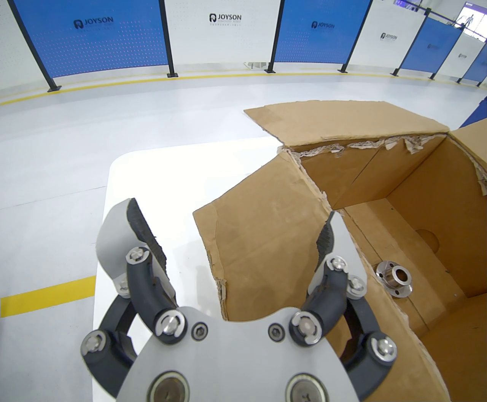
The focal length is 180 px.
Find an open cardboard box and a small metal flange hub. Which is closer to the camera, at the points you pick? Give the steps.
Open cardboard box: at (381, 179), depth ≈ 29.9 cm
Small metal flange hub: at (395, 276), depth ≈ 25.0 cm
Comparison: 25.0 < 29.9
Answer: small metal flange hub
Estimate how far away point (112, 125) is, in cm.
151.7
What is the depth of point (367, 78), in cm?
292.4
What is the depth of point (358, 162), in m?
0.238
